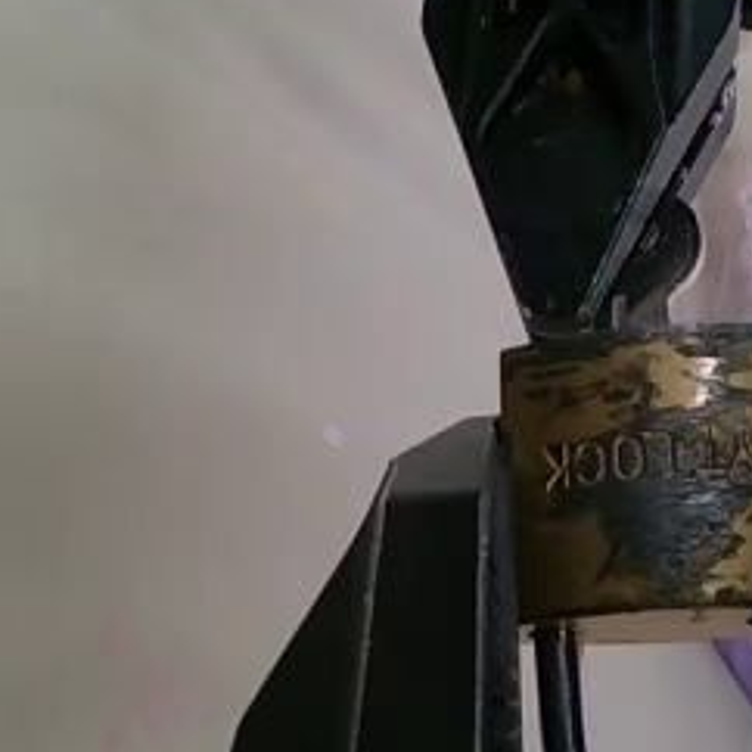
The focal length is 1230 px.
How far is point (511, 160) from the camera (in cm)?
10.3
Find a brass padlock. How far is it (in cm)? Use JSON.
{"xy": [654, 473], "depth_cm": 9.0}
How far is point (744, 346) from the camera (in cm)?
9.3
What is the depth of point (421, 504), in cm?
8.4
